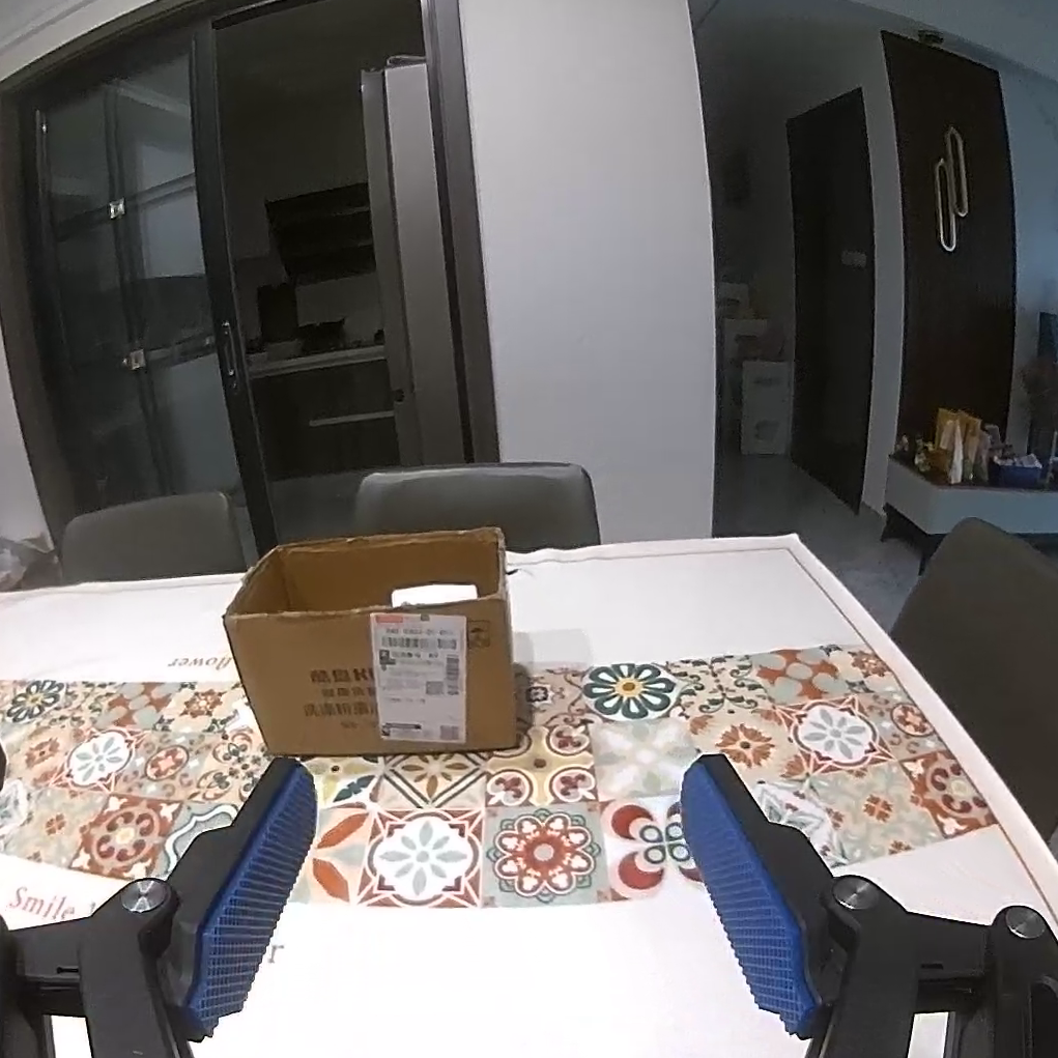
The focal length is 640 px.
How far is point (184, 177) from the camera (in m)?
1.400
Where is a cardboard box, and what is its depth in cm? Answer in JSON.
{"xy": [306, 617], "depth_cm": 48.5}
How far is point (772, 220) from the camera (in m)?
2.984
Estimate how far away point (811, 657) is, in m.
0.622
